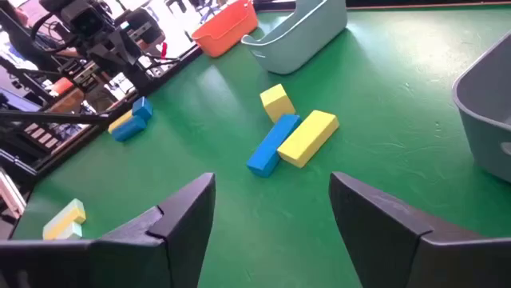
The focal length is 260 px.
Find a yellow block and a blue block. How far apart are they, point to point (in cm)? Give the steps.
Yellow block: pixel (300, 146), depth: about 27.7 cm
Blue block: pixel (265, 158), depth: about 28.9 cm
Difference in the image plane: about 3.9 cm
Depth difference = 28.9 - 27.7 = 1.2 cm
Distance = sqrt(difference in the image plane^2 + depth difference^2) = sqrt(3.9^2 + 1.2^2) = 4.1 cm
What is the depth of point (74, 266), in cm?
3.4
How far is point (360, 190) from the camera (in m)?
0.085
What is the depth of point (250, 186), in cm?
30.1
